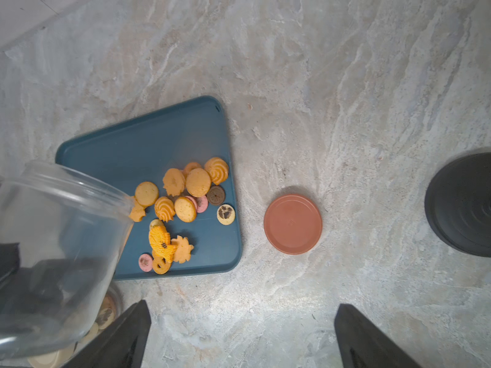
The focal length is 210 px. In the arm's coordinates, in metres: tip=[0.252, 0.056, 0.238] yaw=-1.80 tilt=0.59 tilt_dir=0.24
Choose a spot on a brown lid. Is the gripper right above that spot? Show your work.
Brown lid: at (292, 224)
Where the gripper would land: (285, 241)
Gap right in the picture ≈ 0.010 m
Gap up in the picture ≈ 0.023 m
Picture right, in the arm's axes = (cos(yaw), sin(yaw)) = (cos(-1.80), sin(-1.80)) = (-0.227, -0.974)
Picture up, in the arm's axes = (-sin(yaw), cos(yaw)) = (0.974, -0.227)
Move = gap right × picture right + gap up × picture up = 0.010 × (-0.227, -0.974) + 0.023 × (0.974, -0.227) = (0.020, -0.015) m
Target = tip + move = (0.252, 0.056) + (0.020, -0.015) = (0.272, 0.041) m
Distance to move = √(0.020² + (-0.015)²) = 0.025 m
Lined up (within 0.02 m)? 0.025 ≥ 0.02, so no
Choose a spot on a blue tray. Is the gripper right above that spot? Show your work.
Blue tray: at (128, 154)
Where the gripper would land: (285, 241)
Gap right in the picture ≈ -0.291 m
Gap up in the picture ≈ 0.138 m
Picture right, in the arm's axes = (cos(yaw), sin(yaw)) = (cos(-1.80), sin(-1.80)) = (-0.227, -0.974)
Picture up, in the arm's axes = (-sin(yaw), cos(yaw)) = (0.974, -0.227)
Move = gap right × picture right + gap up × picture up = -0.291 × (-0.227, -0.974) + 0.138 × (0.974, -0.227) = (0.200, 0.252) m
Target = tip + move = (0.252, 0.056) + (0.200, 0.252) = (0.452, 0.308) m
Distance to move = √(0.200² + 0.252²) = 0.322 m
Lined up (within 0.02 m)? 0.322 ≥ 0.02, so no
